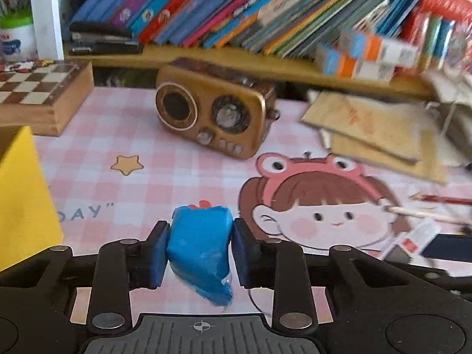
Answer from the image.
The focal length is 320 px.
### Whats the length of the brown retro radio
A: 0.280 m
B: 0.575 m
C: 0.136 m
C

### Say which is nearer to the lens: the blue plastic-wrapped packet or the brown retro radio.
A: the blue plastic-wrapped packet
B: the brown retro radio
A

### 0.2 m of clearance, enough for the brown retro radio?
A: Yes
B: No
A

